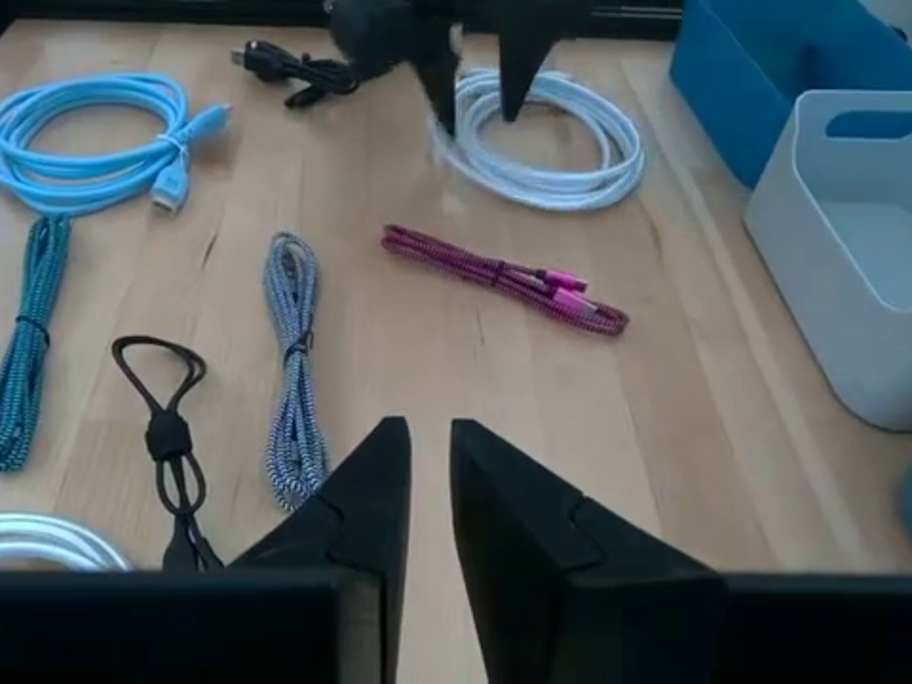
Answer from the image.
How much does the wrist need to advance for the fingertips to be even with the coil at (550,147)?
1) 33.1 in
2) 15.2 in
2) 15.2 in
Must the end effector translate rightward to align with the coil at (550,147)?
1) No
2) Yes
2) Yes
